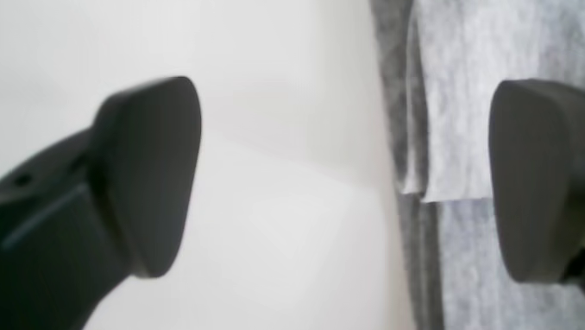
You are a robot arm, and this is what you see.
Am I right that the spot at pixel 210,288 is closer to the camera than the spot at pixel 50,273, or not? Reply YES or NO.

NO

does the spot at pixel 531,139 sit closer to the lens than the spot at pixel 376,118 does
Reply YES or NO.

YES

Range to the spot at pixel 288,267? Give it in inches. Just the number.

7.3

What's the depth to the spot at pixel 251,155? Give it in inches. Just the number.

7.3

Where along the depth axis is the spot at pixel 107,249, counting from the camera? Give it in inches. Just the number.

3.3

